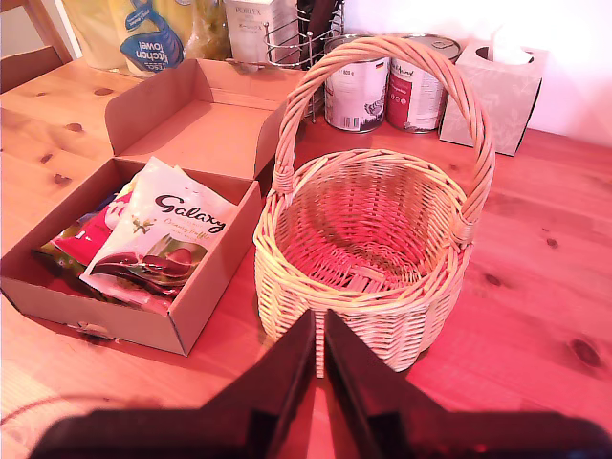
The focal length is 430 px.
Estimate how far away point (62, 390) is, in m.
0.387
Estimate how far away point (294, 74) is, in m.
0.643
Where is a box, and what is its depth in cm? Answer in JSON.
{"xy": [187, 110], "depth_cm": 65.5}
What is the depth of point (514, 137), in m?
0.617
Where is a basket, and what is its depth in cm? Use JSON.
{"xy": [364, 233], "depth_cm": 49.4}
